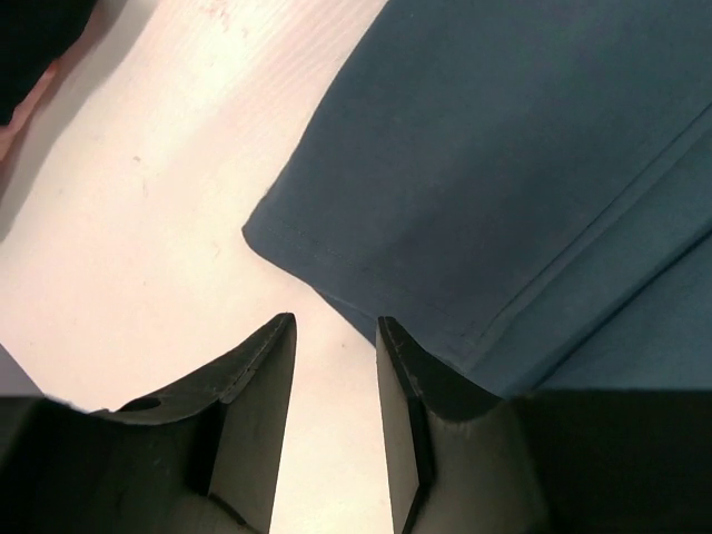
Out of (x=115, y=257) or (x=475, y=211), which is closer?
(x=475, y=211)

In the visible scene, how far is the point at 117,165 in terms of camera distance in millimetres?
243

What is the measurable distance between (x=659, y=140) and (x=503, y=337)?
0.102m

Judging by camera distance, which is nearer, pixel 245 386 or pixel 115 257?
pixel 245 386

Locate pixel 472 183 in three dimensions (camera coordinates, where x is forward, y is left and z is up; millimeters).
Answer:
(190, -53, 40)

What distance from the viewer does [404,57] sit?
18.3cm

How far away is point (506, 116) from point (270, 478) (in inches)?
6.31

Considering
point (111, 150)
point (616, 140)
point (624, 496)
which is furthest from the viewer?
point (111, 150)

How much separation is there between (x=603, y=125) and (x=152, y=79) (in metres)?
0.213

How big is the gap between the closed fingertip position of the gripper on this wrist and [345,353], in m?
0.092

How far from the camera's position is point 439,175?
0.634 feet

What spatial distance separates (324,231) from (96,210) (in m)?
0.144

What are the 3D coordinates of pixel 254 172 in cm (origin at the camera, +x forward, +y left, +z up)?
(22.2, 5.0, 5.2)

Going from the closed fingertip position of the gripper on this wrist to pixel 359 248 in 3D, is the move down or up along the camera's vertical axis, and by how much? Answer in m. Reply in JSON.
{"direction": "up", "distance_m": 0.029}

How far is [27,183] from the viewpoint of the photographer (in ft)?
0.869

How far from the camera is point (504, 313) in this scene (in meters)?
0.203

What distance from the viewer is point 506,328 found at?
204 millimetres

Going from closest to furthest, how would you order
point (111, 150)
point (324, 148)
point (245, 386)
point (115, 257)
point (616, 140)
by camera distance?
point (245, 386) < point (616, 140) < point (324, 148) < point (111, 150) < point (115, 257)

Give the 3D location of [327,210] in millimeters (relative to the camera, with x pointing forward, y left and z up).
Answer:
(214, 12, 31)

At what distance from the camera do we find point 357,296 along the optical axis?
223mm

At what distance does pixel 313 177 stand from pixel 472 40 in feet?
0.296

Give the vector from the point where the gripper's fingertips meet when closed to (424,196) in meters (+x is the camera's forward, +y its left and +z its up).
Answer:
(0.049, -0.039, 0.052)

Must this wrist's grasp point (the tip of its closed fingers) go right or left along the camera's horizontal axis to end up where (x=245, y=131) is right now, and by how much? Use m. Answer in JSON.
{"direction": "left", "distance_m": 0.048}

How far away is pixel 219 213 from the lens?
23.4 centimetres

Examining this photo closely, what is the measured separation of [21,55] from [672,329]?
30.8 cm

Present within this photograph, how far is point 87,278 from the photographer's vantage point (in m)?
0.273

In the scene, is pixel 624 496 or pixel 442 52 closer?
pixel 624 496
